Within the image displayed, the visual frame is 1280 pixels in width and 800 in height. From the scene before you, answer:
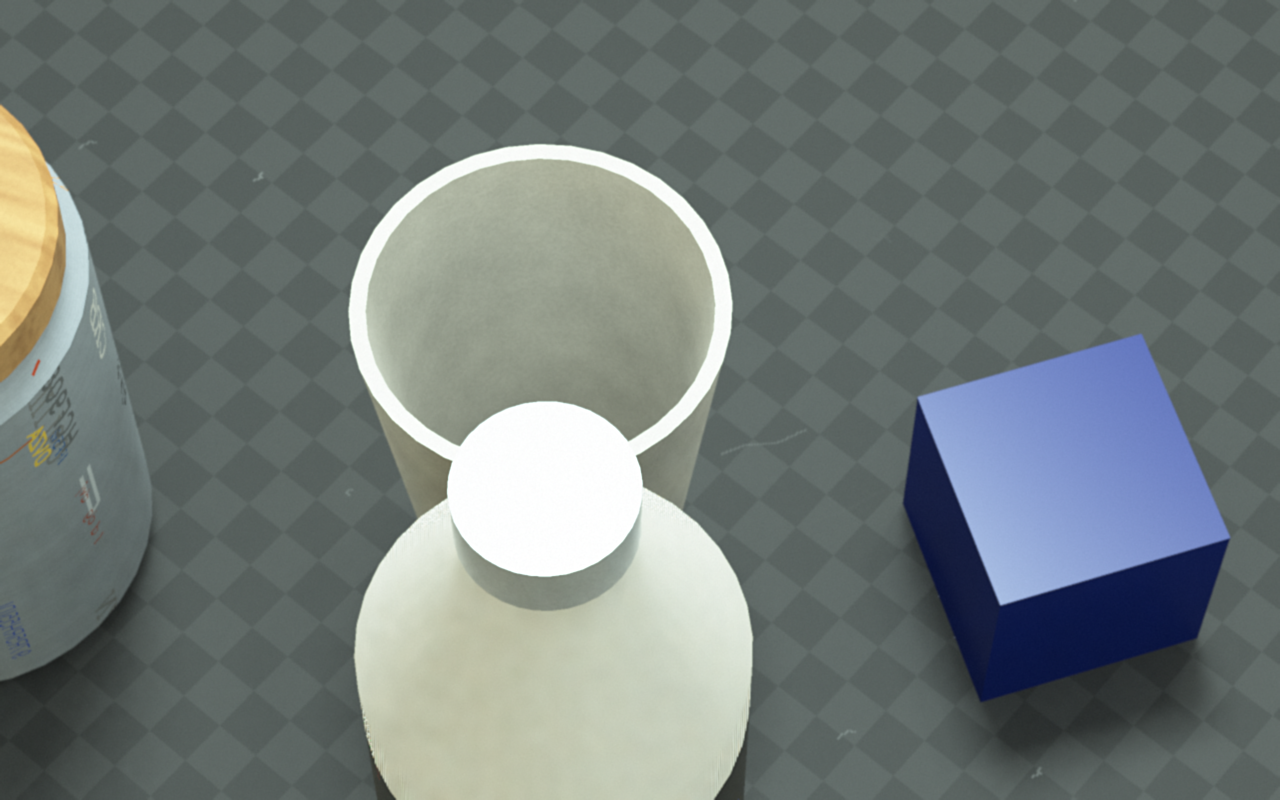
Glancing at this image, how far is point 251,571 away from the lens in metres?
0.77

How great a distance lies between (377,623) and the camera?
23.89 inches

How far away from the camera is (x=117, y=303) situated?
0.80m

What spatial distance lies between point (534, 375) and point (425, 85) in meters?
0.10

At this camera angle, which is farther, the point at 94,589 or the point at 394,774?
the point at 94,589

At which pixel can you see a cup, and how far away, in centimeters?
(541, 310), 74.4 centimeters

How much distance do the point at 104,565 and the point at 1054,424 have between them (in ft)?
0.65

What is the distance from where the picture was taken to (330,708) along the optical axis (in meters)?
0.76

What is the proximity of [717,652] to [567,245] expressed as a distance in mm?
146

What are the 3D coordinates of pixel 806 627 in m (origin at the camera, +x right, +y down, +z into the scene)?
(0.035, 0.048, 0.767)

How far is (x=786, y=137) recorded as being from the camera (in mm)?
824

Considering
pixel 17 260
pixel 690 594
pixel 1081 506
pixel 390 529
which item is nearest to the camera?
pixel 690 594

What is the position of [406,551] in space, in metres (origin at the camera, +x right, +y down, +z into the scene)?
(-0.039, 0.025, 0.609)

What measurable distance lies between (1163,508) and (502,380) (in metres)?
0.14

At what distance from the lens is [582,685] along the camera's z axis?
0.58m

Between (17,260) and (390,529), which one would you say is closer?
(17,260)

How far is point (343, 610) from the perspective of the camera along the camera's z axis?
2.522 feet

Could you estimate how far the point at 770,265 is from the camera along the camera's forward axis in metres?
0.81
